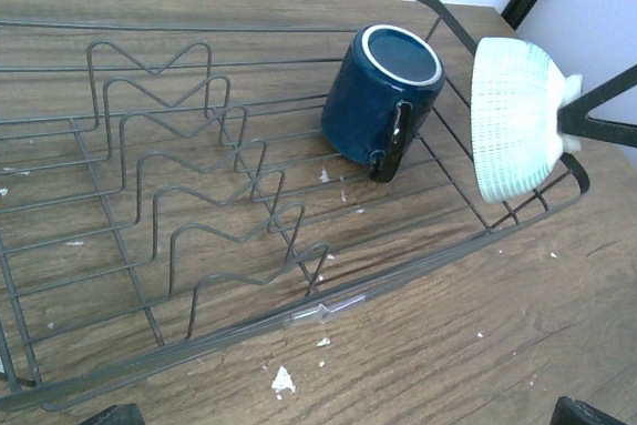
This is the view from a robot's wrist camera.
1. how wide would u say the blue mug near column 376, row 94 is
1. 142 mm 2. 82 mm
2
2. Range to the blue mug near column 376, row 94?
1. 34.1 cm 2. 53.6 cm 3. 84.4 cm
1
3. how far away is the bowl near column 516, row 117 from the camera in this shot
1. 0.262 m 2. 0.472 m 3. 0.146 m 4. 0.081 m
1
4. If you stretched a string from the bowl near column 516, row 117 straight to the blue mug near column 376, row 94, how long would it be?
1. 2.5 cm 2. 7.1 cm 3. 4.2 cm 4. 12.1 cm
4
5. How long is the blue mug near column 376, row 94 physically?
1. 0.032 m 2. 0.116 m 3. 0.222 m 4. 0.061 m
2
